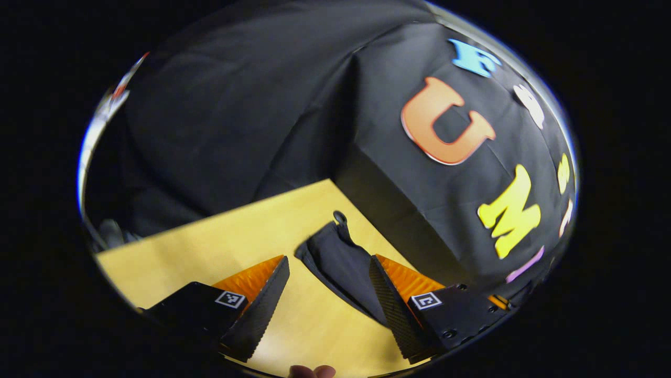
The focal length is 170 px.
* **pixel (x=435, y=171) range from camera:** 0.439 m
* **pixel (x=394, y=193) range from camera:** 0.498 m
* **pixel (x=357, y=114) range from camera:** 0.479 m
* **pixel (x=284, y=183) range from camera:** 0.648 m
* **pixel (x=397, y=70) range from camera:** 0.388 m
